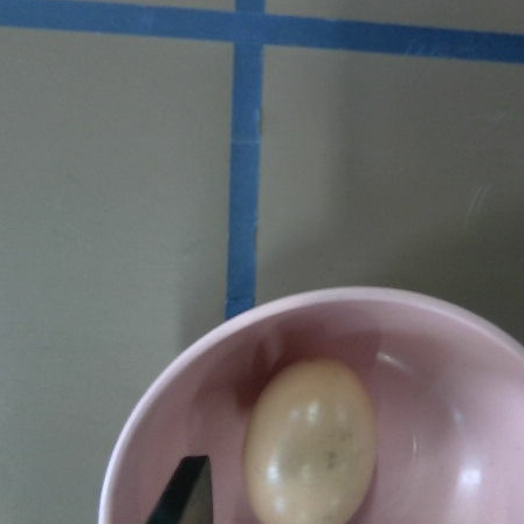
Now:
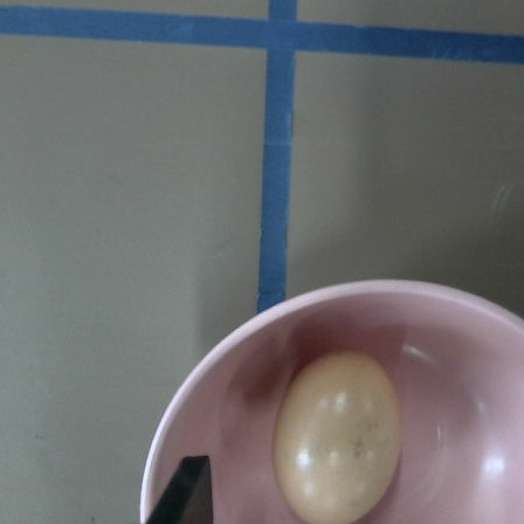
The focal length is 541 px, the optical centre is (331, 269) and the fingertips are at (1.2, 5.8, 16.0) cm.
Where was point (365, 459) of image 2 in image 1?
[338, 471]
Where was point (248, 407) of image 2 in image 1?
[217, 416]
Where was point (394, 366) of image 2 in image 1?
[368, 374]
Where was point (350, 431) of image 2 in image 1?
[323, 442]
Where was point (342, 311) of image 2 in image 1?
[314, 318]
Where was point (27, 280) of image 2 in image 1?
out of view
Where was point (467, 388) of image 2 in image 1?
[443, 398]
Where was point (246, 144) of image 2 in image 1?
[212, 142]
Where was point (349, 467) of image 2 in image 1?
[322, 480]
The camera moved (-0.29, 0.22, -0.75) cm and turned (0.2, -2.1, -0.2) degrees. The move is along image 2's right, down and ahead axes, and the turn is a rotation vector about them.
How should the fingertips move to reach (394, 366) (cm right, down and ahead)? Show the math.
Match in image 1: (368, 374)
Lens distortion: small
Corrected for the turn = (368, 374) rotated by (-0.2, 2.1, 0.2) degrees = (388, 376)
Parallax in y = 376 − 366 = 10 px
Pixels from centre = 376 − 269 = 107 px
Depth = (focal length × move down − pixels from centre × move ahead) ÷ parallax = (541 × 0.22 − 107 × (-0.75)) ÷ 10 = (119.02 − (-80.25)) ÷ 10 = 199.27 ÷ 10 = 19.9 cm
Right of the camera = (x − centre x) × depth ÷ focal length = (394 − 331) × 19.9 ÷ 541 = 2.3 cm
Down from the camera = (y − centre y) × depth ÷ focal length = (366 − 269) × 19.9 ÷ 541 = 3.6 cm
From the fingertips = (right, down, depth) − fingertips = (2.3, 3.6, 19.9) − (1.2, 5.8, 16.0) = (1.1, -2.2, 3.9) cm
Between the fingers? no
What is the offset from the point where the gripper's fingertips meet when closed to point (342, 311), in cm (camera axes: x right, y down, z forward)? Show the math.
Match in image 1: (314, 318)
Lens distortion: small
Corrected for the turn = (314, 318) rotated by (-0.2, 2.1, 0.2) degrees = (334, 320)
Parallax in y = 320 − 311 = 9 px, too small to triangulate
Depth ≈ 16.6 cm
Right of the camera = (x − centre x) × depth ÷ focal length = (342 − 331) × 16.6 ÷ 541 = 0.3 cm
Down from the camera = (y − centre y) × depth ÷ focal length = (311 − 269) × 16.6 ÷ 541 = 1.3 cm
From the fingertips = (right, down, depth) − fingertips = (0.3, 1.3, 16.6) − (1.2, 5.8, 16.0) = (-0.9, -4.5, 0.6) cm
Between the fingers? no
